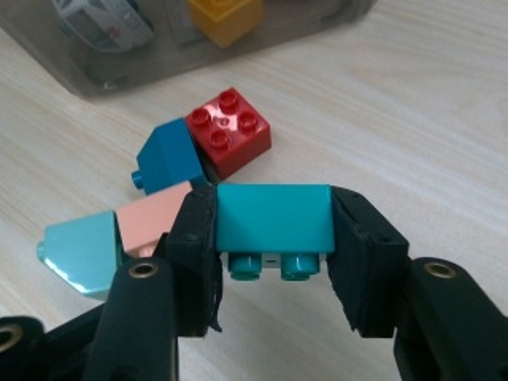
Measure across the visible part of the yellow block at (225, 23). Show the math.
Physical size ~ 3.6 cm
Endpoints: (194, 23), (259, 23)
Size in pixels = 259 - 194 = 65 px
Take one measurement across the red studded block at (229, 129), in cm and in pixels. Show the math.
Physical size ~ 3.4 cm
Endpoints: (211, 102), (250, 160)
Size in pixels = sqrt((250 - 211)**2 + (160 - 102)**2) = 70 px
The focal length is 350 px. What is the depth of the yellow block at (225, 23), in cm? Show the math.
Depth = focal length * physical size / size in pixels = 350 * 3.6 / 65 = 19.4 cm
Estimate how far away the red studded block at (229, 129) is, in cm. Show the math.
Depth = focal length * physical size / size in pixels = 350 * 3.4 / 70 = 17.0 cm
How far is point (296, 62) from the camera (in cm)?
19.9
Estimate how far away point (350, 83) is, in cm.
18.9
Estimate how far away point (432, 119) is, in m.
0.174
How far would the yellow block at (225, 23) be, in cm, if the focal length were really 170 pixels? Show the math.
Depth = focal length * physical size / size in pixels = 170 * 3.6 / 65 = 9.4 cm
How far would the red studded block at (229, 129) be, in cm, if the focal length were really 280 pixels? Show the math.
Depth = focal length * physical size / size in pixels = 280 * 3.4 / 70 = 13.6 cm
